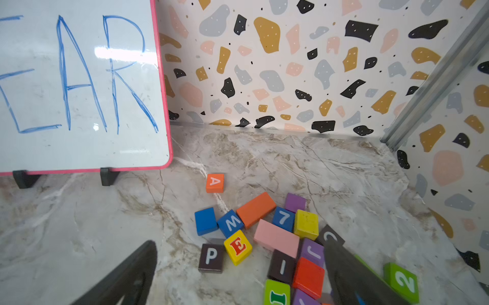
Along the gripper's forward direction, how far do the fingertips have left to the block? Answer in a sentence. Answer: Counting only the direction the gripper points, the block is ahead of the jaw tips by 0.182 metres.
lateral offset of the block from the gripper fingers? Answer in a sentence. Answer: The lateral shift required before the jaws line up with the block is 0.047 metres to the left.
